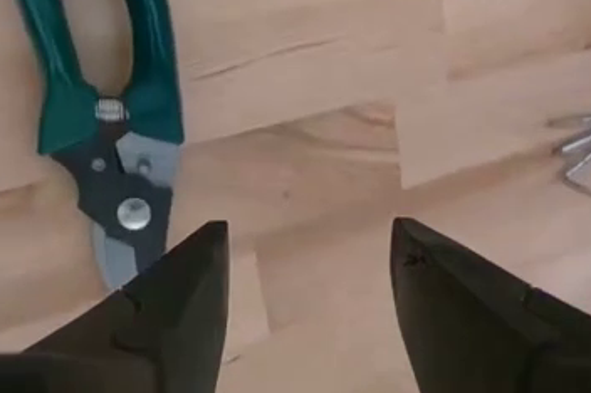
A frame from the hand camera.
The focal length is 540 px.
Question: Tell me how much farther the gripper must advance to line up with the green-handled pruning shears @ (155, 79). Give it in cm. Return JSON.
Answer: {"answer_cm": 8.4}

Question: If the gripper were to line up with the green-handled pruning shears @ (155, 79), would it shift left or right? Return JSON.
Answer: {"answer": "left"}

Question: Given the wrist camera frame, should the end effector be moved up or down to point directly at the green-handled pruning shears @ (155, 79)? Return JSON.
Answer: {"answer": "up"}

